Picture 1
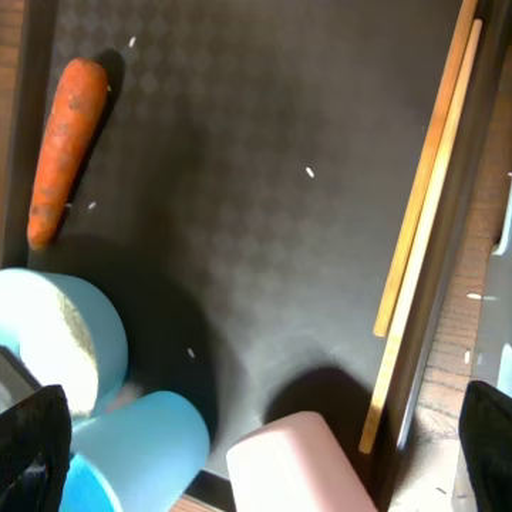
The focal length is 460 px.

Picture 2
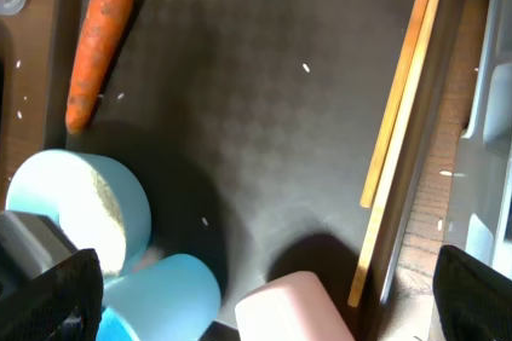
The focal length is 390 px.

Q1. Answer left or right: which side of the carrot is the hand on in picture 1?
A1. Right

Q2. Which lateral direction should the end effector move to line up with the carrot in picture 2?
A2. Left

